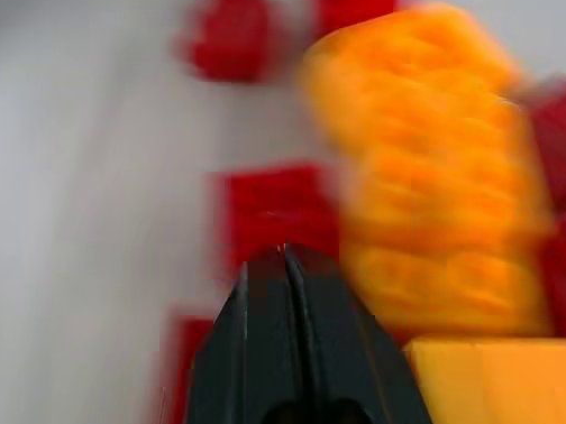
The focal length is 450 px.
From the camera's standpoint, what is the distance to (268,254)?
0.09 metres

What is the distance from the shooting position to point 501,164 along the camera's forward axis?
0.12m

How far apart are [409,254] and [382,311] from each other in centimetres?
1.6

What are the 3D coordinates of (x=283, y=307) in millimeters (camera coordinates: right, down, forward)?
(0, 15, 68)

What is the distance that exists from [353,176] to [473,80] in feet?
0.15

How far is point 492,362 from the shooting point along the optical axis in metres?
0.08

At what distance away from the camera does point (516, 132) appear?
12.2 cm

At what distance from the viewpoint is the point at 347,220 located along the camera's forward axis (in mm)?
114

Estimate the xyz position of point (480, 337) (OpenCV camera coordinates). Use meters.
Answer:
(0.041, 0.026, 0.093)

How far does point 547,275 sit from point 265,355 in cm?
8.0

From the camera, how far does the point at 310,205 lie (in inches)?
4.62

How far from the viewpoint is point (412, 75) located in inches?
5.04

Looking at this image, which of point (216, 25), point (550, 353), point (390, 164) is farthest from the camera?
point (216, 25)

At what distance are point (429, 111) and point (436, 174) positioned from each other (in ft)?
0.07

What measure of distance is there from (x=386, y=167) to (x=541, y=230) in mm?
40

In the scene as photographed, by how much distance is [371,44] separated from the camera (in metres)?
0.14

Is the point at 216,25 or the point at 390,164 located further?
the point at 216,25

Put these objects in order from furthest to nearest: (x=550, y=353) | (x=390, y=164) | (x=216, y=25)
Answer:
(x=216, y=25), (x=390, y=164), (x=550, y=353)

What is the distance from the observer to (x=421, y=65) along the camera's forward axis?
0.426ft

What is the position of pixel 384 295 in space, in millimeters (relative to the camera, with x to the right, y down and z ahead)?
(23, 19, 101)

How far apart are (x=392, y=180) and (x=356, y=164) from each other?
0.043 ft
